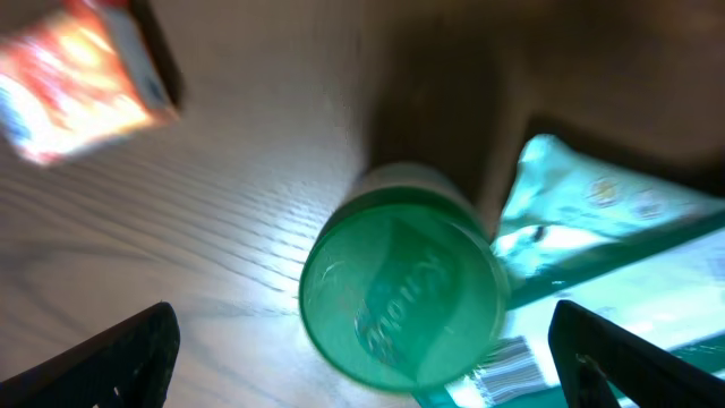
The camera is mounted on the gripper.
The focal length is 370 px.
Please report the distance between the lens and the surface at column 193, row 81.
18.9 cm
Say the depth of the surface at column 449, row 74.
17.4 cm
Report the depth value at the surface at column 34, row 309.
23.6 cm
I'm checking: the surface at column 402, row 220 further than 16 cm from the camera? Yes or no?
no
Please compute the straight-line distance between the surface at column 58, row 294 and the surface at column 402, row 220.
24.4 cm
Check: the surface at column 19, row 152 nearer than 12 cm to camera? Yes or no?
no
